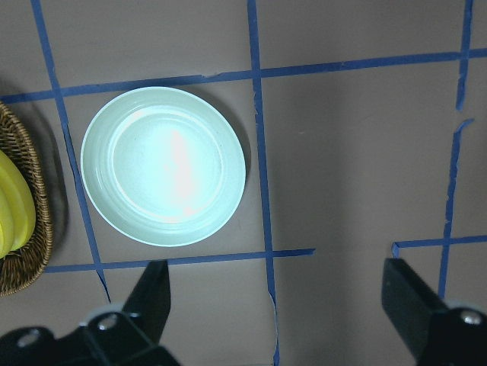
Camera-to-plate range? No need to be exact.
443 mm.
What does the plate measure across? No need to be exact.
198 mm.
